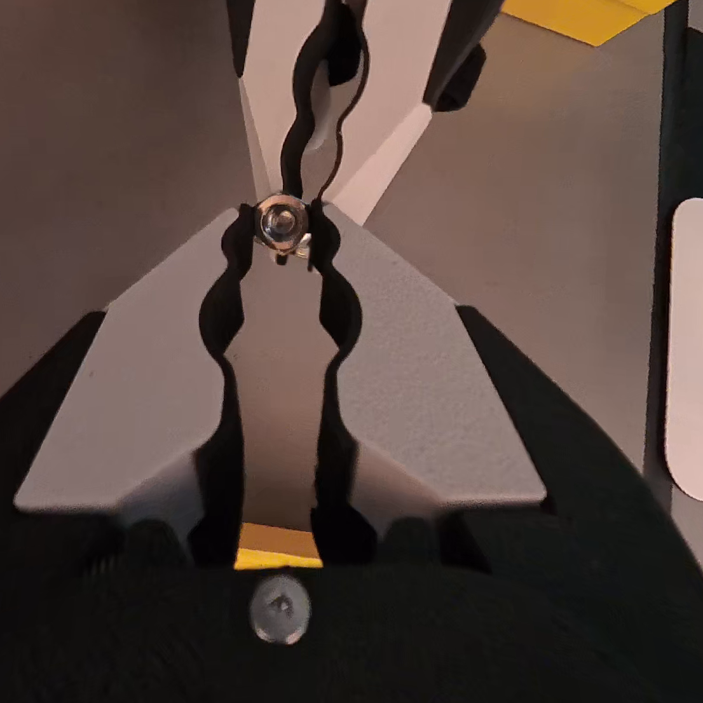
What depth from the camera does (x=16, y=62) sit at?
265 millimetres

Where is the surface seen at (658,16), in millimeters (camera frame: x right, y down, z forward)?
(268, -298, 439)

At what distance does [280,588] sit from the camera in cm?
5.8

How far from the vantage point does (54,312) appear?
27.4cm

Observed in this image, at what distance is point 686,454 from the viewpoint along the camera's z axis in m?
0.411

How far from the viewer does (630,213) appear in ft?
1.360

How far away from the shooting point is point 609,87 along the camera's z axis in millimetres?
416

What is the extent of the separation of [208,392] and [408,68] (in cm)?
11.8

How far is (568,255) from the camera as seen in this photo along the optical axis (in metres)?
0.393

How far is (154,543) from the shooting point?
0.203 feet

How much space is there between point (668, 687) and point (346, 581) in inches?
1.22

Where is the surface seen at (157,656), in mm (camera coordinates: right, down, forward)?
(-18, 27, 51)

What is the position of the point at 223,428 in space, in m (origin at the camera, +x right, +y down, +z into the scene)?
(-0.019, 0.010, 0.075)

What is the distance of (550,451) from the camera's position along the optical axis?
0.253 ft
